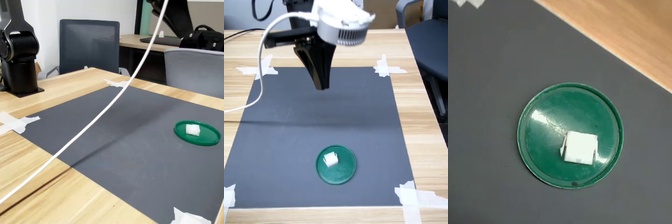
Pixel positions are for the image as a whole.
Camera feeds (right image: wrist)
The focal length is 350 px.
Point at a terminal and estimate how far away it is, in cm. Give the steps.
Location: (578, 147)
Opposite edges: (562, 145), (597, 150)
Apparent size = sqrt((597 - 562)^2 + (150 - 145)^2) = 35 px
True size ≈ 2.9 cm
Depth = focal length * true size / apparent size = 350 * 2.9 / 35 = 29.0 cm
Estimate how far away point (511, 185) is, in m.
0.284
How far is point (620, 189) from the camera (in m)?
0.305
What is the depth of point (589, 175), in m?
0.297
